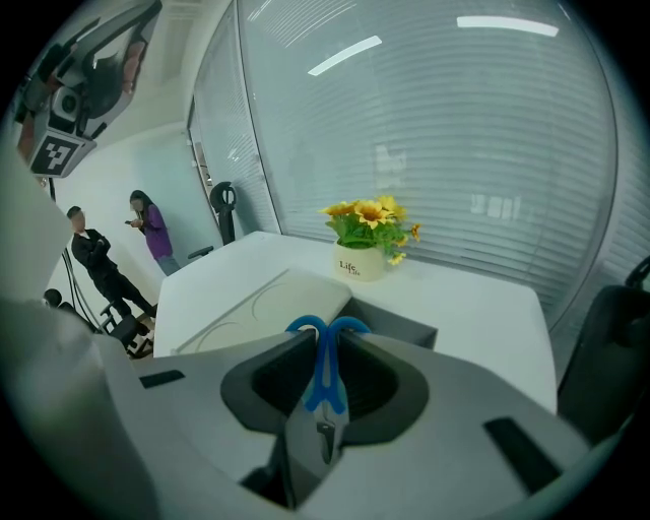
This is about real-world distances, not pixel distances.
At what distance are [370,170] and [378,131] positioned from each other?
0.306 feet

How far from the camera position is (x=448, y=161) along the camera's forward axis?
0.228 m

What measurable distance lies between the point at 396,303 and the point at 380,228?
0.451 feet

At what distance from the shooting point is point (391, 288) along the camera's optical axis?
0.291 metres

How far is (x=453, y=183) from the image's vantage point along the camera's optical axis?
9.52 inches

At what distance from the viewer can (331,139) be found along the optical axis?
360mm

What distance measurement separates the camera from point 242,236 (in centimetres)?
116.7

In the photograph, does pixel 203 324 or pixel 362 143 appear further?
pixel 362 143

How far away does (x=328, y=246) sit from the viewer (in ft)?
1.653

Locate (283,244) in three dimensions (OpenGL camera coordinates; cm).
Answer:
(-16.4, 5.2, -59.2)

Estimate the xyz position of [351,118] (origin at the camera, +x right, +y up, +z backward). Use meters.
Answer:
(0.064, 0.339, -0.298)

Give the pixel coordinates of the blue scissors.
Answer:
(325, 378)

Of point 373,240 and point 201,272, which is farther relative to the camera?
point 201,272

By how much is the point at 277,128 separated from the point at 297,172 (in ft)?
0.605

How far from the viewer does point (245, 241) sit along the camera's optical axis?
0.736 meters

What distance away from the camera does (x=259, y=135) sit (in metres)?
0.509

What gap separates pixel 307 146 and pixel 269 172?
0.792 feet

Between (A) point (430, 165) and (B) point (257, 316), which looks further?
(A) point (430, 165)
